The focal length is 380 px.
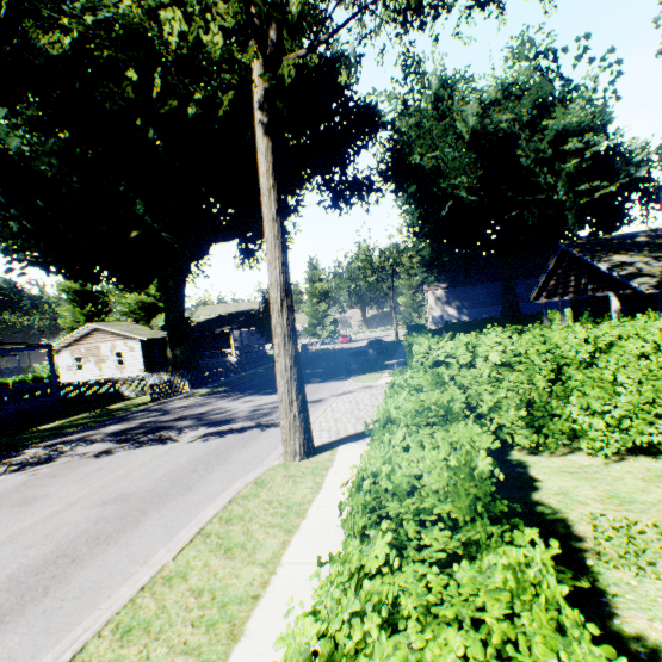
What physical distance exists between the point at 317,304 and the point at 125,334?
34.8 meters

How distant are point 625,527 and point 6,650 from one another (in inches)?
344

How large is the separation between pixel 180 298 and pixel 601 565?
30188 millimetres

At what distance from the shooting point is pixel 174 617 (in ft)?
16.1

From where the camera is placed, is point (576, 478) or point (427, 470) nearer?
point (427, 470)

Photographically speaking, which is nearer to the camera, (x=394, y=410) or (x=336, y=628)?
(x=336, y=628)

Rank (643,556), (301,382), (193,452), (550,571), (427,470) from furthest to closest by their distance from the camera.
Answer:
1. (193,452)
2. (301,382)
3. (643,556)
4. (427,470)
5. (550,571)

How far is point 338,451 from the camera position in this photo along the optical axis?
10553mm

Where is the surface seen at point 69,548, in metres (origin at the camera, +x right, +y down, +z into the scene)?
(-4.98, 4.16, 7.29)

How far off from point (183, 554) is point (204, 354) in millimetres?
44676

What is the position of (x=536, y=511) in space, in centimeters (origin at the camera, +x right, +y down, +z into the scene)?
(357, 314, 645)

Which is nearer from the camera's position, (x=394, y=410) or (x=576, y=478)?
(x=394, y=410)

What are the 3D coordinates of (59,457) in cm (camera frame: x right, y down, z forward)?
(-988, 462, 1401)

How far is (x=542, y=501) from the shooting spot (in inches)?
265

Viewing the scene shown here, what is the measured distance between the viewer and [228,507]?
7.92 m

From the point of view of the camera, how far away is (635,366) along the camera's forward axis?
7.70 meters

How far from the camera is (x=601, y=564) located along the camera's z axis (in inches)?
193

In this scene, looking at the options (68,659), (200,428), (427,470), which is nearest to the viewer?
(427,470)

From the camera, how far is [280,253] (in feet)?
34.2

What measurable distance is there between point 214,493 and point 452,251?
41695 mm

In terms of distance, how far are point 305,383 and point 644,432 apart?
19.3 m

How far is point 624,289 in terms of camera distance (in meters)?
12.2

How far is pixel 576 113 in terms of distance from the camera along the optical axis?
30.1 m
